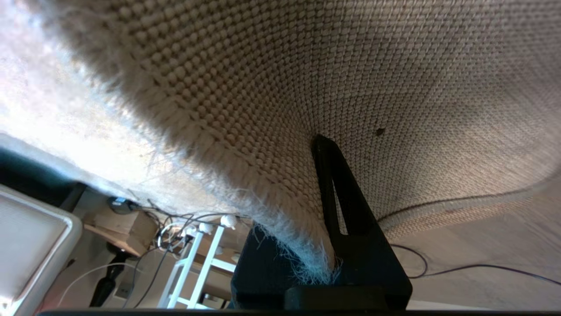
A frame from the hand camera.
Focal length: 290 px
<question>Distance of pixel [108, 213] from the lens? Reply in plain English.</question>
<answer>It's roughly 45.1 inches from the lens.</answer>
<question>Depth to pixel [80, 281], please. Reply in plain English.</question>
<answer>57.2 inches or so.</answer>
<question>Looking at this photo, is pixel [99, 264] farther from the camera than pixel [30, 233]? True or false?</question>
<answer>true</answer>
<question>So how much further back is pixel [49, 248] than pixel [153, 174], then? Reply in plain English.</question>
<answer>Just about 6.9 inches.</answer>
